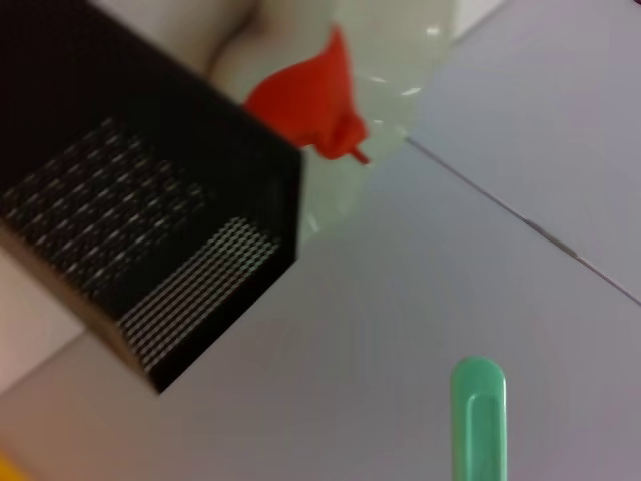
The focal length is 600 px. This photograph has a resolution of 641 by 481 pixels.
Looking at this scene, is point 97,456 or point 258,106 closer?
point 258,106

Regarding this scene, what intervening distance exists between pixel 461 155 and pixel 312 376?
245 mm

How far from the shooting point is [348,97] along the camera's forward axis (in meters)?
0.32

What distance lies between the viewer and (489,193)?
1.677 feet

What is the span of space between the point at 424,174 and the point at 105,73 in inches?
14.22

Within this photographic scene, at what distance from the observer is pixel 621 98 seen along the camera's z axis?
607mm

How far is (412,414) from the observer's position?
1.296 ft

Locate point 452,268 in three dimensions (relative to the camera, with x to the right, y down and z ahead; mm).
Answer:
(95, 20, 463)

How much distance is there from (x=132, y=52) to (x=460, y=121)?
0.41 m

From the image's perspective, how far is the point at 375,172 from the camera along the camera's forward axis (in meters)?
0.50

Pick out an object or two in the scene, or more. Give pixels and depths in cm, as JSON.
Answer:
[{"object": "pen holder", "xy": [131, 230], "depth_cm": 15.8}, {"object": "orange", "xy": [311, 100], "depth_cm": 29.1}]

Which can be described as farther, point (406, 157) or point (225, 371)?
point (406, 157)

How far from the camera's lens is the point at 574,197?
523 mm

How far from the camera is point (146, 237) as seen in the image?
6.22 inches

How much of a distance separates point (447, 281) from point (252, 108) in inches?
8.93

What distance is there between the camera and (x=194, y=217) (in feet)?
0.53

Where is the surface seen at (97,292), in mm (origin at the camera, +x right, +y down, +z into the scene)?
(-56, 12, 148)

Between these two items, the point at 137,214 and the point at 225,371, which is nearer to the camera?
the point at 137,214
